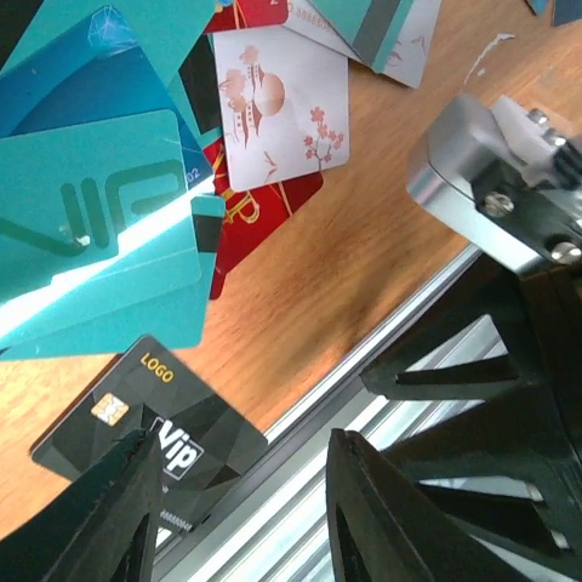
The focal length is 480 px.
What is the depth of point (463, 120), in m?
0.119
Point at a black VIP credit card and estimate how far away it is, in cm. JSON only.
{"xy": [149, 391], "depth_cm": 16.5}
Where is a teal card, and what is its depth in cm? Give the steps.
Pixel: (11, 229)
Endpoints: (6, 140), (40, 333)
Apparent size = √((40 - 6)² + (333 - 140)²) = 196 px
Actual size ≈ 5.3 cm
Distance = focal length × actual size / apparent size = 480 × 5.3 / 196 = 13.0 cm
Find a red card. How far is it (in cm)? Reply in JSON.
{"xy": [257, 211], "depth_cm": 16.7}
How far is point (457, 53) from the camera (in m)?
0.200
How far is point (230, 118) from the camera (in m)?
0.147
